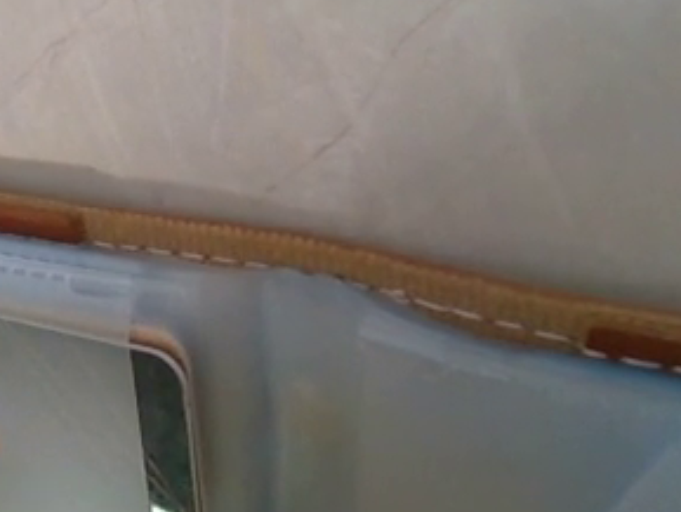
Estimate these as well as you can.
how far away is pixel [250, 189] from the camera in this shot
Tell me briefly.
=> The depth is 0.077 m.
Depth of pixel [135, 182] from the viewer? Tell me briefly.
=> About 0.081 m from the camera.
How much distance separates the camera from pixel [149, 93]? Tell me briefly.
=> It's about 0.076 m away.
Estimate how far from the lens pixel [137, 114] is. Tell me briefly.
=> About 0.078 m.
